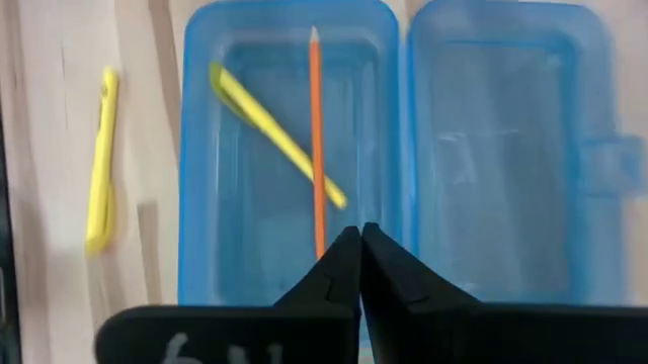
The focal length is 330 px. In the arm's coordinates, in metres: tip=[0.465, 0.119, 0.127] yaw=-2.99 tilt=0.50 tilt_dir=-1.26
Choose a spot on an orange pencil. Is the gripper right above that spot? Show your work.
Orange pencil: pixel (315, 142)
Going straight down, the gripper lands at: (356, 233)
Error right in the image ≈ -0.029 m
Error up in the image ≈ 0.066 m
Image right, in the arm's axes = (cos(yaw), sin(yaw)) = (cos(-2.99), sin(-2.99)) = (-0.989, -0.151)
Image up, in the arm's axes = (-sin(yaw), cos(yaw)) = (0.151, -0.989)
Move = error right × image right + error up × image up = -0.029 × (-0.989, -0.151) + 0.066 × (0.151, -0.989) = (0.039, -0.061) m
New position = tip + move = (0.465, 0.119) + (0.039, -0.061) = (0.504, 0.058) m
Distance to move = √(0.039² + (-0.061)²) = 0.072 m
Lined up (within 0.02 m)? 0.072 ≥ 0.02, so no
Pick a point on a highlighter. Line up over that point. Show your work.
Highlighter: pixel (98, 161)
Going straight down, the gripper lands at: (356, 233)
Error right in the image ≈ -0.192 m
Error up in the image ≈ 0.052 m
Image right, in the arm's axes = (cos(yaw), sin(yaw)) = (cos(-2.99), sin(-2.99)) = (-0.989, -0.151)
Image up, in the arm's axes = (-sin(yaw), cos(yaw)) = (0.151, -0.989)
Move = error right × image right + error up × image up = -0.192 × (-0.989, -0.151) + 0.052 × (0.151, -0.989) = (0.198, -0.022) m
New position = tip + move = (0.465, 0.119) + (0.198, -0.022) = (0.663, 0.097) m
Distance to move = √(0.198² + (-0.022)²) = 0.199 m
Lined up already (within 0.02 m)? 0.199 ≥ 0.02, so no
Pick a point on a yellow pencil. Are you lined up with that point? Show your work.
Yellow pencil: pixel (273, 131)
Going straight down, the gripper lands at: (356, 233)
Error right in the image ≈ -0.059 m
Error up in the image ≈ 0.072 m
Image right, in the arm's axes = (cos(yaw), sin(yaw)) = (cos(-2.99), sin(-2.99)) = (-0.989, -0.151)
Image up, in the arm's axes = (-sin(yaw), cos(yaw)) = (0.151, -0.989)
Move = error right × image right + error up × image up = -0.059 × (-0.989, -0.151) + 0.072 × (0.151, -0.989) = (0.069, -0.062) m
New position = tip + move = (0.465, 0.119) + (0.069, -0.062) = (0.534, 0.057) m
Distance to move = √(0.069² + (-0.062)²) = 0.093 m
Lined up (within 0.02 m)? 0.093 ≥ 0.02, so no
